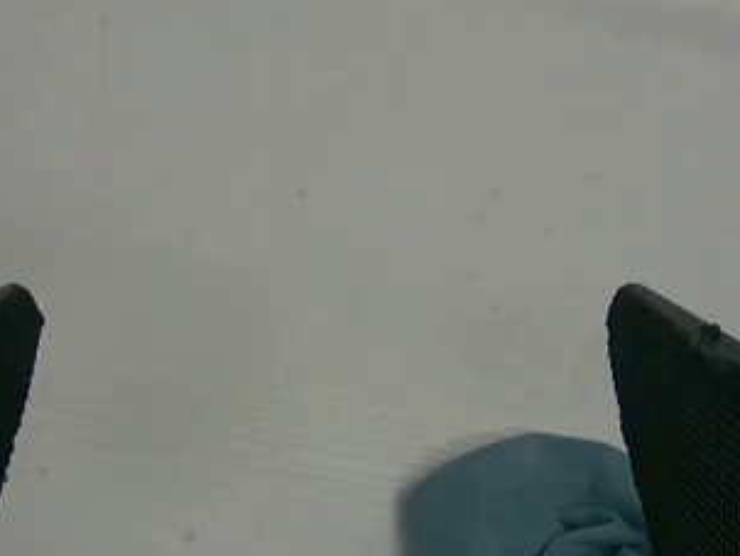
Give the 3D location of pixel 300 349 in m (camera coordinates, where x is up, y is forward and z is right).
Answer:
(-0.030, 0.413, -0.030)

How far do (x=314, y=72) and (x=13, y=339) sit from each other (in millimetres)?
328

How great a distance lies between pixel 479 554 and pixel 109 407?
0.515 feet

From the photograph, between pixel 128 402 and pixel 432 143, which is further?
pixel 432 143

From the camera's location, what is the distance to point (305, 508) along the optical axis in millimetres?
394

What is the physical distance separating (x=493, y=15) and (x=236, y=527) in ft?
0.926

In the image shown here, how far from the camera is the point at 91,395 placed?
1.269 feet

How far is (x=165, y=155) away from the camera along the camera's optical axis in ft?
1.392

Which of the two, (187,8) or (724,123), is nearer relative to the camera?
(187,8)

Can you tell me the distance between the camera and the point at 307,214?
0.432 m

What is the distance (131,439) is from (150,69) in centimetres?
16.8

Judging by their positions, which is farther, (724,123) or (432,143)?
(724,123)

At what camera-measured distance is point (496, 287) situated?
44.3 cm

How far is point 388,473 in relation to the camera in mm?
406

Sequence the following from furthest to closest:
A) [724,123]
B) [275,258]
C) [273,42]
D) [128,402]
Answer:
1. [724,123]
2. [273,42]
3. [275,258]
4. [128,402]

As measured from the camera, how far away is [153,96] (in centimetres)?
43.1

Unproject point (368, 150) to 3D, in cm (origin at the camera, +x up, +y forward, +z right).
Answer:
(6.1, 44.8, -0.1)

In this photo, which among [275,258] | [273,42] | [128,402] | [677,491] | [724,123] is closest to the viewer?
[677,491]

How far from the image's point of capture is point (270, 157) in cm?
43.6

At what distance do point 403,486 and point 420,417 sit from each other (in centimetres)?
3.0

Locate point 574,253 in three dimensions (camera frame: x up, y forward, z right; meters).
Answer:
(0.012, 0.458, 0.097)

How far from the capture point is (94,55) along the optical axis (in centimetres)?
43.0

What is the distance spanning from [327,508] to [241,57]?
0.209 m
